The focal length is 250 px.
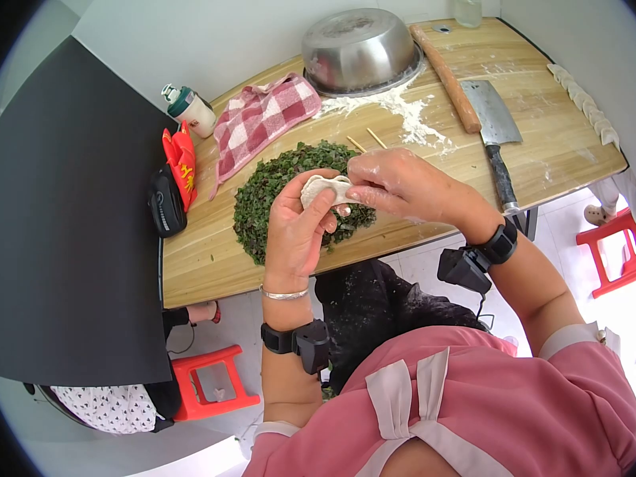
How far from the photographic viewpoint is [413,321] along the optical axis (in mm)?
445

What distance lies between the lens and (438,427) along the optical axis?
14.8 centimetres

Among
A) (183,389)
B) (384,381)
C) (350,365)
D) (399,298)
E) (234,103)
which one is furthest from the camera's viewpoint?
(183,389)

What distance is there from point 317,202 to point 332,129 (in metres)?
0.25

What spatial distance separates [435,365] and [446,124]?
372 millimetres

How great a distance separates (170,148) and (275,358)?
18.68 inches

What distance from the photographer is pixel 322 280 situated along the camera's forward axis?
0.53m

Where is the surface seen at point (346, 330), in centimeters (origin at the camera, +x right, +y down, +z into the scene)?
(5.5, 18.0, 45.4)

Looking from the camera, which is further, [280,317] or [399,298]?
[399,298]

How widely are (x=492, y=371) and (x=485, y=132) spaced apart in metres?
0.36

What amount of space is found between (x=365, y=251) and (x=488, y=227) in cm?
18.0

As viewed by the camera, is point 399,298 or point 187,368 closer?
point 399,298

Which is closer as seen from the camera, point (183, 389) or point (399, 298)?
point (399, 298)

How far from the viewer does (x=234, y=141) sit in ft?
1.60

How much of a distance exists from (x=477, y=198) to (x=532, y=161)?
8.31 inches

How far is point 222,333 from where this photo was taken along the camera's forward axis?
128.3 cm

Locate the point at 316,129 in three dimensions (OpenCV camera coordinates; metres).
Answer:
(-0.005, -0.213, 0.446)

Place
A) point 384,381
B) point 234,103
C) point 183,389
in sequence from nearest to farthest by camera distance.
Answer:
point 384,381 → point 234,103 → point 183,389

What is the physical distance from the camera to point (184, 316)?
40.72 inches

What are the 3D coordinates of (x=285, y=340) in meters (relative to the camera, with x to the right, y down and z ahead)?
(-0.042, 0.125, 0.283)

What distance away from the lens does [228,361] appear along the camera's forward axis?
1035 mm

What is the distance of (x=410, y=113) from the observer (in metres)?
0.38

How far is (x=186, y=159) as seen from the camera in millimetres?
443
